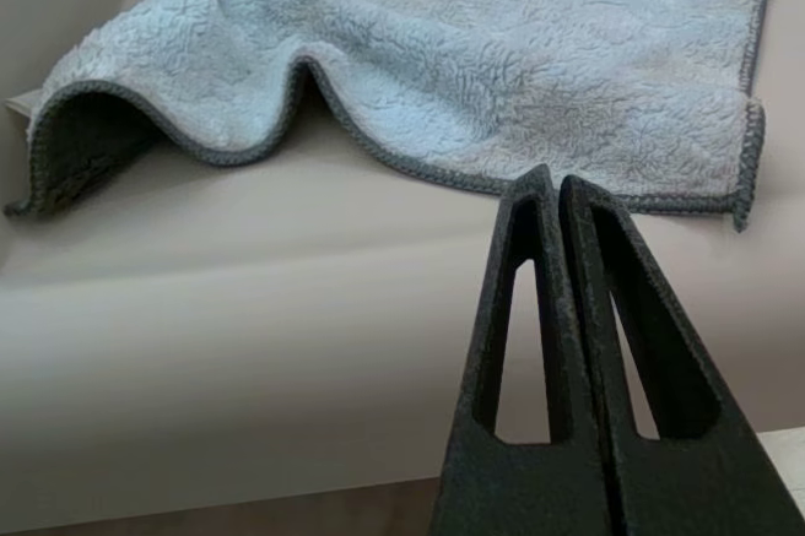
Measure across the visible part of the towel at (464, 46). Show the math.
Actual size ≈ 21.3 cm
Edges: (86, 39), (754, 52)
Size in pixels = √((754 - 86)² + (52 - 39)²) = 668 px
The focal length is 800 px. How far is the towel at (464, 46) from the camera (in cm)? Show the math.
Depth = focal length · actual size / size in pixels = 800 · 21.3 / 668 = 25.5 cm
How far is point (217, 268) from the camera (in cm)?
21.4
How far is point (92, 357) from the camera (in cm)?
20.1
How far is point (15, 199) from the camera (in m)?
0.231
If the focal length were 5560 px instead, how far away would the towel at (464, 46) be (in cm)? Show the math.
Depth = focal length · actual size / size in pixels = 5560 · 21.3 / 668 = 177.3 cm
